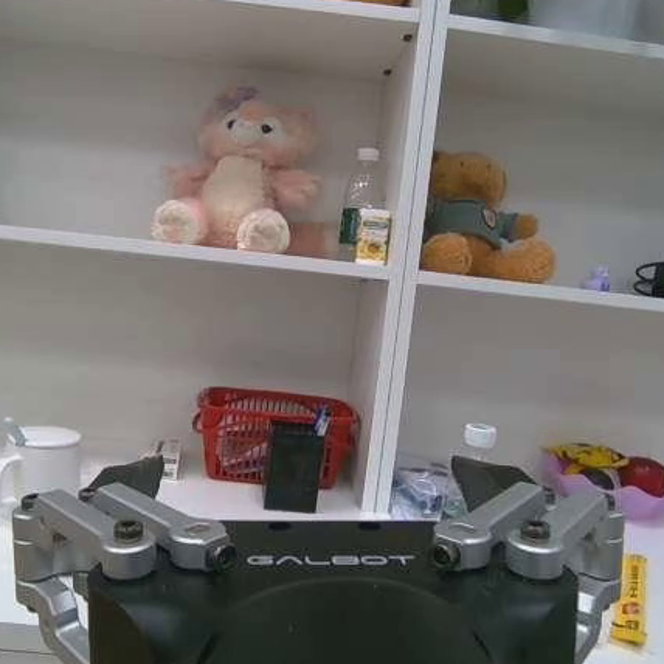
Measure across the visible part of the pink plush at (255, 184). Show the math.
Real span ≈ 18.4 cm
Edge pixels: (202, 163), (309, 207)
Span in the image = √((309 - 202)² + (207 - 163)²) = 116 px
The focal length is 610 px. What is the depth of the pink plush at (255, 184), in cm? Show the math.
Depth = focal length · real span / span in the image = 610 · 18.4 / 116 = 96.8 cm
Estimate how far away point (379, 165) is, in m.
0.93
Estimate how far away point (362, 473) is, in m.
0.87
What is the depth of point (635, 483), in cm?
98.3
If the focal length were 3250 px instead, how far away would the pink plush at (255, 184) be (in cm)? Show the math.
Depth = focal length · real span / span in the image = 3250 · 18.4 / 116 = 515.5 cm
